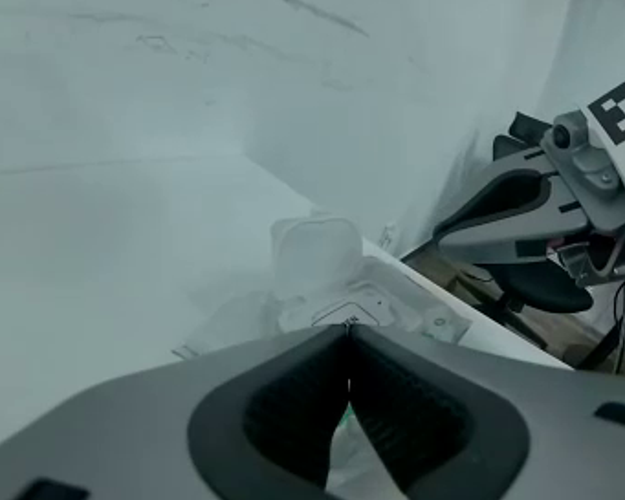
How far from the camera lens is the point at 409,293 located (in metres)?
0.231

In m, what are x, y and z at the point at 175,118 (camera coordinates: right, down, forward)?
(-0.239, -0.213, 0.416)

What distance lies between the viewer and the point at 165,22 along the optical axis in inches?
12.26

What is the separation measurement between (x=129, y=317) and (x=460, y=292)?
76.16 inches

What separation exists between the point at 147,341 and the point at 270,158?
0.493 m

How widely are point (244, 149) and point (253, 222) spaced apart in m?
0.261

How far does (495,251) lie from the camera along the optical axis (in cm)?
16.9

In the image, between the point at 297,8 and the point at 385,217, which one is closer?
the point at 297,8

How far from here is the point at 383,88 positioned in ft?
2.395

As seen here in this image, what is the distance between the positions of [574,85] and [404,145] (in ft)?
5.532

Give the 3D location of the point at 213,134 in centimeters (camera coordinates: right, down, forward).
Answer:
(-19.2, -21.0, 48.2)

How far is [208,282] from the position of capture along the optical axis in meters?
0.265

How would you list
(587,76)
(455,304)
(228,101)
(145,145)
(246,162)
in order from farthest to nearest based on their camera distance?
(587,76) → (246,162) → (228,101) → (145,145) → (455,304)

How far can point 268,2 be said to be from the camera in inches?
14.91

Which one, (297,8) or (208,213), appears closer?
(208,213)

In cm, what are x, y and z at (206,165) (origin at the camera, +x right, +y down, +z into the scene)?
(-19.1, -14.3, 46.4)

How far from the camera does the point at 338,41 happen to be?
525 mm

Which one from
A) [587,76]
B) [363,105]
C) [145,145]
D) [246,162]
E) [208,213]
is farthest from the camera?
[587,76]

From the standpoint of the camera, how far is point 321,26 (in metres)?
0.474

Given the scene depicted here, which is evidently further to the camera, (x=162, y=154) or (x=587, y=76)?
(x=587, y=76)

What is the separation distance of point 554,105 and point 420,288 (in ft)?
7.487

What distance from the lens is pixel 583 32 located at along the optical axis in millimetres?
1010

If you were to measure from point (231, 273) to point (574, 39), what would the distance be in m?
2.572
